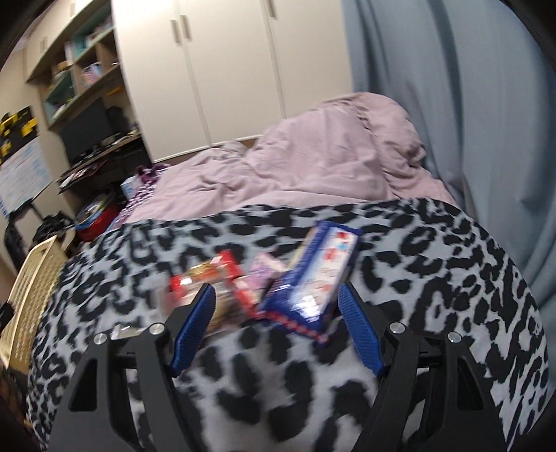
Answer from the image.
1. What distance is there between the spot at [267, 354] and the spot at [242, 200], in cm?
47.4cm.
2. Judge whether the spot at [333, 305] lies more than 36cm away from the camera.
No.
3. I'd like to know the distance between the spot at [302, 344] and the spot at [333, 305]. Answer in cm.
3.7cm.
